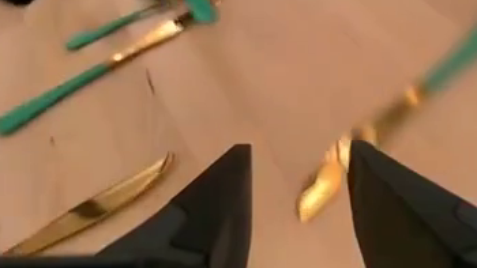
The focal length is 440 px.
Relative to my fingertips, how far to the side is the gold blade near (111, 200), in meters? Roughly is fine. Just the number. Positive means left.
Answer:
0.12
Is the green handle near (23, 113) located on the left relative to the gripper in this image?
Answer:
yes
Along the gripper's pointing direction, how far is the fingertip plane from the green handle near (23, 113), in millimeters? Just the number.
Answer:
249
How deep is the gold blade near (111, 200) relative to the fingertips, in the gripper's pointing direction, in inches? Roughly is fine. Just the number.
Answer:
6
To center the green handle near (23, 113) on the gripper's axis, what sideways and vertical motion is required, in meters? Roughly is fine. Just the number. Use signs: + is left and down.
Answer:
[0.22, 0.09]
